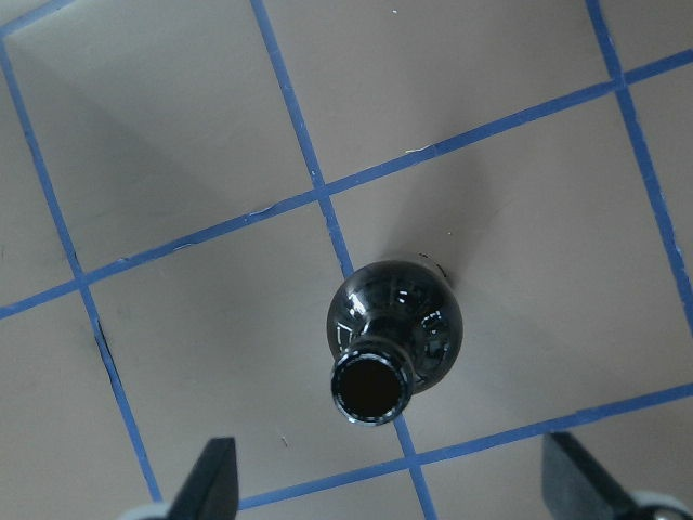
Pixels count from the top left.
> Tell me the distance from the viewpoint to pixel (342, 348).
That's 0.258 meters.
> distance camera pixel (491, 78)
Somewhere near 0.386 meters.
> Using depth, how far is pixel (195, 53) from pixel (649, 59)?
I'd say 0.358 meters.
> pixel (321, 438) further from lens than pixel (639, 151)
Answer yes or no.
yes
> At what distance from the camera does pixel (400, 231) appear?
Approximately 0.407 meters.
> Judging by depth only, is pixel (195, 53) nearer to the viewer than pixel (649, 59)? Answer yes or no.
no
